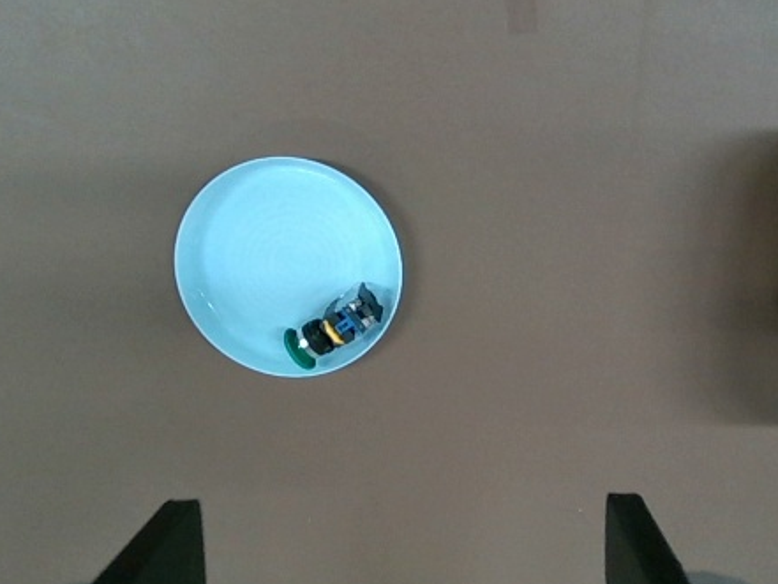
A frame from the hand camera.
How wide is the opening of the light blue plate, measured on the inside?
173 mm
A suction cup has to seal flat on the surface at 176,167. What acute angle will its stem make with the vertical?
0°
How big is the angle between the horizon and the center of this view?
72°
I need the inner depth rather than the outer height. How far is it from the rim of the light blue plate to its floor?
15 mm
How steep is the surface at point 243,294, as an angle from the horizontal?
2°
